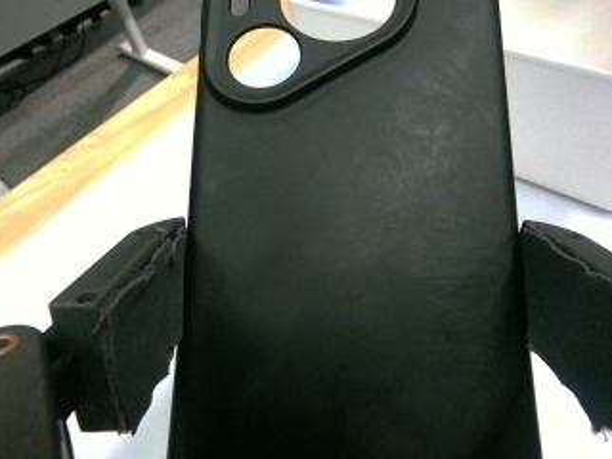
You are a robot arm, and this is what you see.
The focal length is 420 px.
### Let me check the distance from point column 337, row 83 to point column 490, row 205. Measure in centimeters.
Approximately 4 cm.

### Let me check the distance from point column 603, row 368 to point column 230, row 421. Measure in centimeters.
Approximately 7 cm.

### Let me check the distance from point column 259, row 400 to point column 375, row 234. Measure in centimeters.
Approximately 4 cm.

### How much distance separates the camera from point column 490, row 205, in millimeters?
Approximately 86 mm.

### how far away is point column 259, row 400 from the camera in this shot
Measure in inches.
Approximately 3 in.

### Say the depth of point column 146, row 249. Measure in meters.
Approximately 0.08 m.

